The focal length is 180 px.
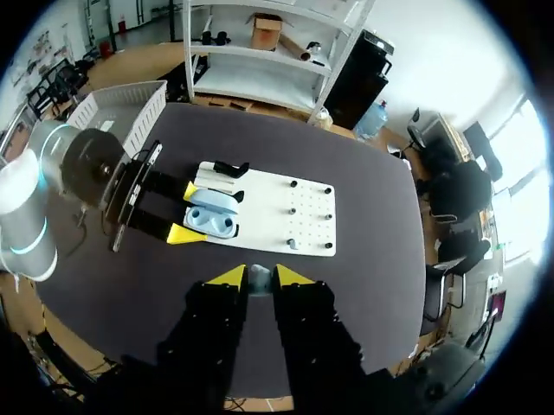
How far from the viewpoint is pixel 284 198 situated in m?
0.36

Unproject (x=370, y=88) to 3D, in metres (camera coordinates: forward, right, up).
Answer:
(1.148, 0.891, 0.964)

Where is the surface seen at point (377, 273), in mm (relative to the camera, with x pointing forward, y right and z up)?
(345, 260, -168)

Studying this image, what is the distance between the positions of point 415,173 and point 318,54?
1755 mm

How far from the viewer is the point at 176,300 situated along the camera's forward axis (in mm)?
260

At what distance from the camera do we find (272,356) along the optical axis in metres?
0.25

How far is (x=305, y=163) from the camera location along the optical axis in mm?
417

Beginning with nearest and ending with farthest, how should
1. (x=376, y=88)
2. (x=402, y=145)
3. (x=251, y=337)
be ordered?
(x=251, y=337) → (x=376, y=88) → (x=402, y=145)

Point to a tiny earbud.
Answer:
[257, 275]

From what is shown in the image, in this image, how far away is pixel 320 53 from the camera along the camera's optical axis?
1.17 m

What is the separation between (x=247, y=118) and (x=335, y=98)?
4.526ft

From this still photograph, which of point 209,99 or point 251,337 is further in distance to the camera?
point 209,99

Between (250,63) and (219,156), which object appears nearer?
(219,156)

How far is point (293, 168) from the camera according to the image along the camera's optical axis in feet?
1.33

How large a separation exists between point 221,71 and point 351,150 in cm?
165.6

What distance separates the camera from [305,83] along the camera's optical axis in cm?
159.4

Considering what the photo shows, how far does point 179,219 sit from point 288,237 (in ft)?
0.68

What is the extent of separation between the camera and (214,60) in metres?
1.43
